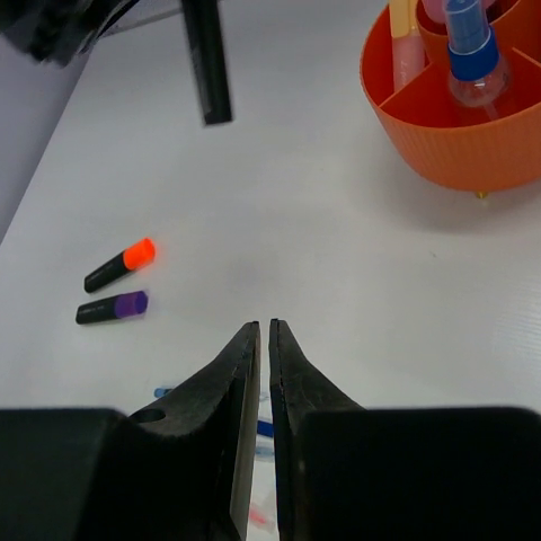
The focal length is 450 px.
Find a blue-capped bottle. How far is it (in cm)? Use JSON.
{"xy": [479, 78], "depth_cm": 23.5}
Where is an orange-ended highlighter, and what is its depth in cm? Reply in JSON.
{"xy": [136, 256], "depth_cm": 48.3}
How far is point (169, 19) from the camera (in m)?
0.679
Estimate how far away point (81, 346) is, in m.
0.501
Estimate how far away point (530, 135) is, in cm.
25.0
